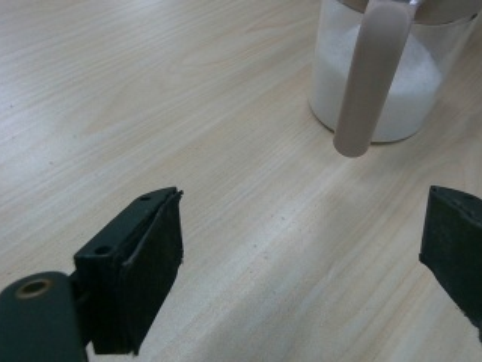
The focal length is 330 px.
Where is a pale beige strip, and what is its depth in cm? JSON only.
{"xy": [371, 83], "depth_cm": 13.3}
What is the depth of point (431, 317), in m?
0.139
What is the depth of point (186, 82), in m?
0.233
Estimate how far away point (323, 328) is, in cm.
13.4
